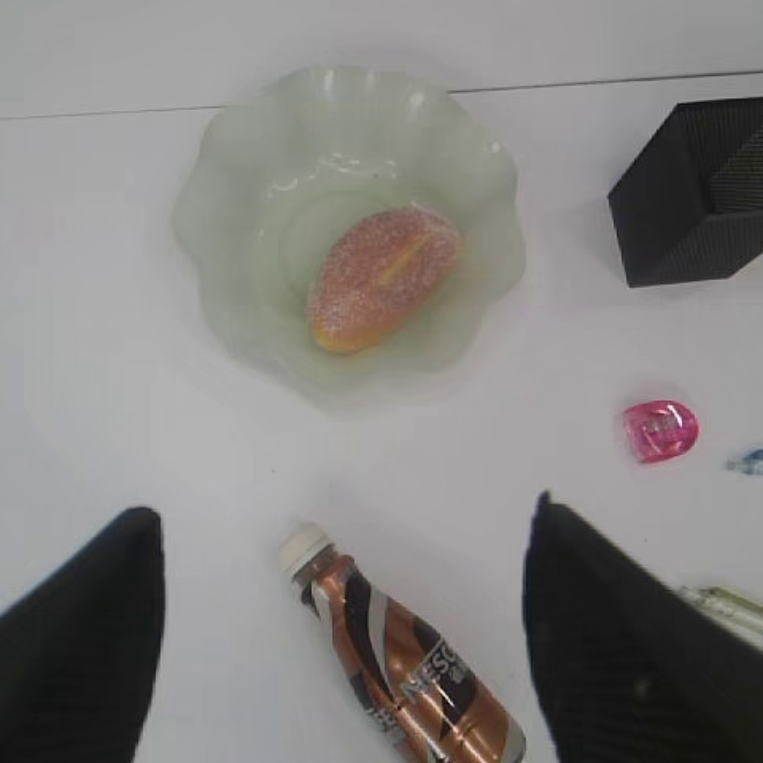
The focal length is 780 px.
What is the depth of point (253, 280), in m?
0.514
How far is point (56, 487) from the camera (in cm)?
48.5
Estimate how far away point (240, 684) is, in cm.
45.6
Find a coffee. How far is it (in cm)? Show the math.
Location: (409, 668)
Edges: (355, 693), (431, 628)
Span in pixels = √((431 − 355)² + (693 − 628)²) = 100 px
Actual span ≈ 5.3 cm
Depth = focal length × actual span / span in pixels = 780 × 5.3 / 100 = 41.3 cm
